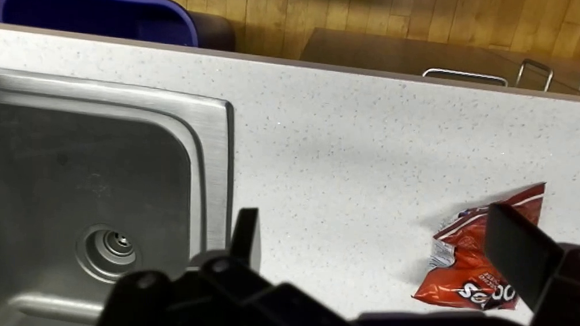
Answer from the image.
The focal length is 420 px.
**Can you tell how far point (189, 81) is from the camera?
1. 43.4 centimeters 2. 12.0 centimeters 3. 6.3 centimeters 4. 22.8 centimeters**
1

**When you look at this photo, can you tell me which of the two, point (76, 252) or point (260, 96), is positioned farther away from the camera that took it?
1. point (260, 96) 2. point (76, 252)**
2

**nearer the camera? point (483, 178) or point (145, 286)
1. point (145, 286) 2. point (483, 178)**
1

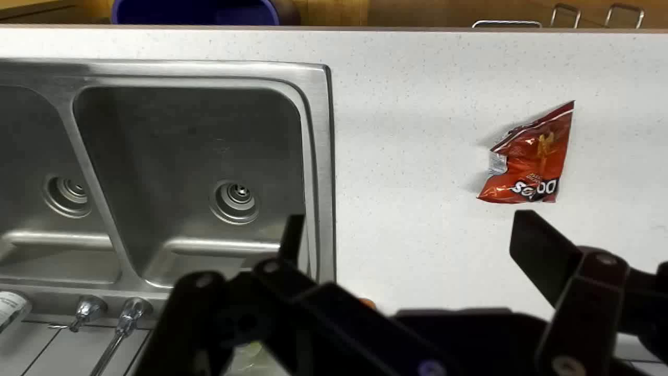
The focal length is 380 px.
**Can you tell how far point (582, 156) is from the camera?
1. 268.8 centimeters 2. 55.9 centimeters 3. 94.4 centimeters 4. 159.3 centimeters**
2

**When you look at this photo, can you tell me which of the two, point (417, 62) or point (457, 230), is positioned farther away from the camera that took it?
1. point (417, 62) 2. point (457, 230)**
2

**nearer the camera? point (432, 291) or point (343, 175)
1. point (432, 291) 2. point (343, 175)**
2

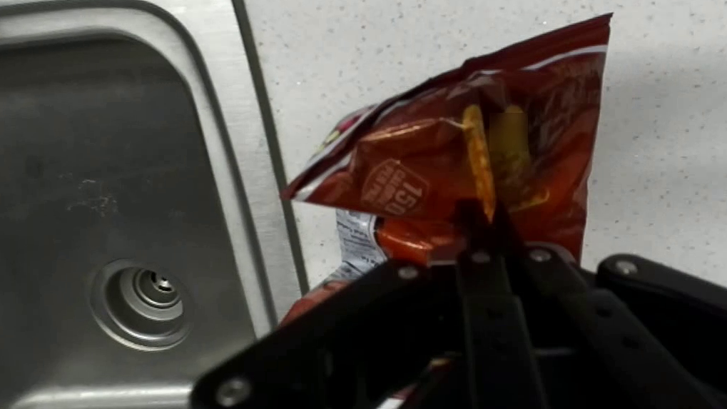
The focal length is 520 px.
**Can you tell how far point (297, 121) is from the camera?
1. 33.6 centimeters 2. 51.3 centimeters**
1

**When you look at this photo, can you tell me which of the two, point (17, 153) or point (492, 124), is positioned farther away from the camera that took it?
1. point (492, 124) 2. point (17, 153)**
2

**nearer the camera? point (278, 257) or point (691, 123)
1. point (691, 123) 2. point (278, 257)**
1

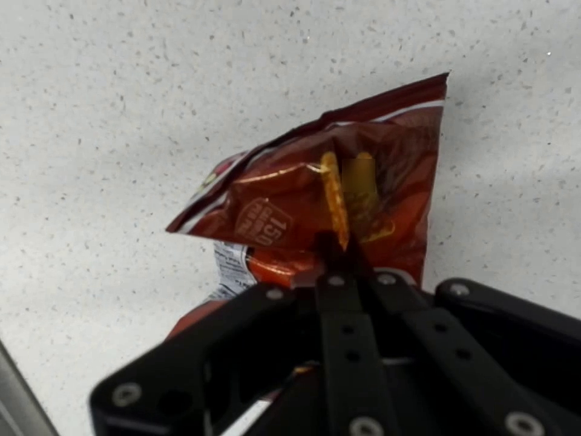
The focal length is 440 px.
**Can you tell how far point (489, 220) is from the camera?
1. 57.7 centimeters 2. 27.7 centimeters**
2

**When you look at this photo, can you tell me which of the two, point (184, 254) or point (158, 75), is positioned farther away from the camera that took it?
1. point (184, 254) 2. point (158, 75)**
1

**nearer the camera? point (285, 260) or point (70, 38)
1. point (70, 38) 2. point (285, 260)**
2

